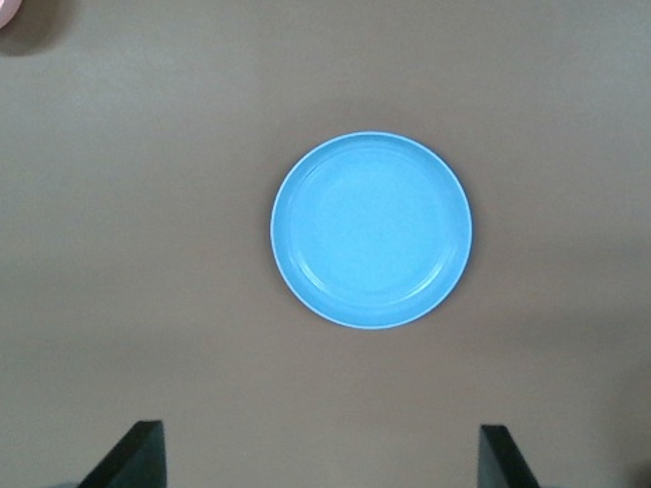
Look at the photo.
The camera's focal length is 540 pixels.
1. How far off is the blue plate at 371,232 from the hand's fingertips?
15.2 inches
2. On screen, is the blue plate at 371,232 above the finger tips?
yes
